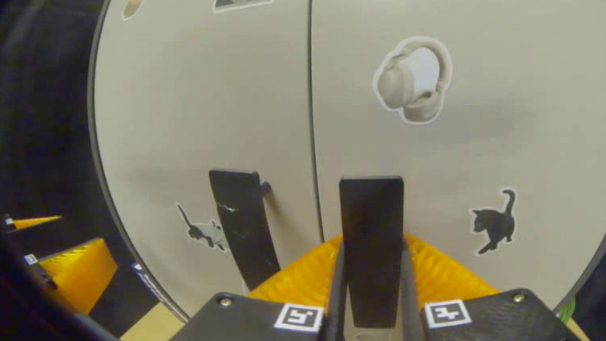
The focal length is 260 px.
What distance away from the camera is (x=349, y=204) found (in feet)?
0.391

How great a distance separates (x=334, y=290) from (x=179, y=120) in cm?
15.3

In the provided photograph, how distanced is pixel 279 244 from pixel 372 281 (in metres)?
0.069

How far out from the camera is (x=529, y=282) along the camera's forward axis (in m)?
0.129

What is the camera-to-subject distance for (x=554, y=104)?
3.54 inches

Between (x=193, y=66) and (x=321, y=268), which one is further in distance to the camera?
(x=193, y=66)

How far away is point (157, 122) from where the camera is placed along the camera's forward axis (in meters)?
0.174

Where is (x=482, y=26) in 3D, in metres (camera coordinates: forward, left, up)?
(0.092, -0.093, 0.087)

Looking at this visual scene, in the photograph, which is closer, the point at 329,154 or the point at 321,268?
the point at 321,268

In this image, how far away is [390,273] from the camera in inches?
5.03

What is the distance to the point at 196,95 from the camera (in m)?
0.156

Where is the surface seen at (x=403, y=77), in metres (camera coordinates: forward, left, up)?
(0.116, -0.051, 0.054)

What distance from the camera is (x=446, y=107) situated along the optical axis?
11.4 cm

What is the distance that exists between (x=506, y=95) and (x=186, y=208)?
236 millimetres

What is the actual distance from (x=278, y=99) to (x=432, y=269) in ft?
0.421

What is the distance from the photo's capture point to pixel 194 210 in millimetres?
188

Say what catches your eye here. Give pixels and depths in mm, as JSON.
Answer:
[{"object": "headphone sticker", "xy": [414, 78], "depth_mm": 114}, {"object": "black cat sticker", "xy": [494, 222], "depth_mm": 125}, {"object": "cabinet", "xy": [367, 76], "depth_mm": 121}]
